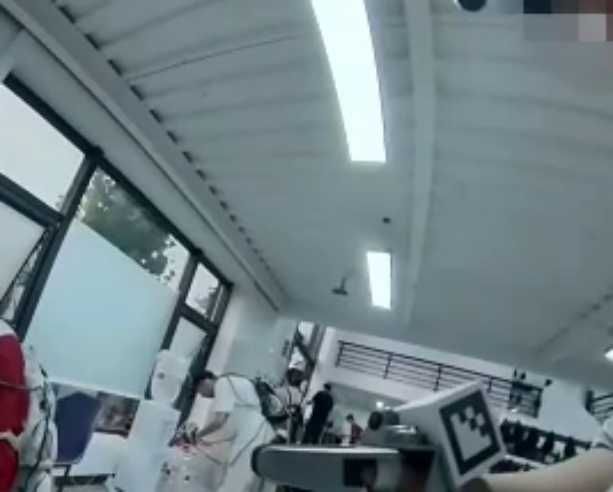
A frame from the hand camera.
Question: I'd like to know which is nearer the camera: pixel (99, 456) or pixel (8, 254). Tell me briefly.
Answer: The nearer one is pixel (8, 254).

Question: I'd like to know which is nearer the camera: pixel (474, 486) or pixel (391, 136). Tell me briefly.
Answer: The nearer one is pixel (474, 486).

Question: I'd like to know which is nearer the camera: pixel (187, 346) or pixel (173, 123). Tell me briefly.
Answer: The nearer one is pixel (173, 123).

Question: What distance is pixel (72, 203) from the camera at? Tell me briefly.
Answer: Roughly 2.22 m.

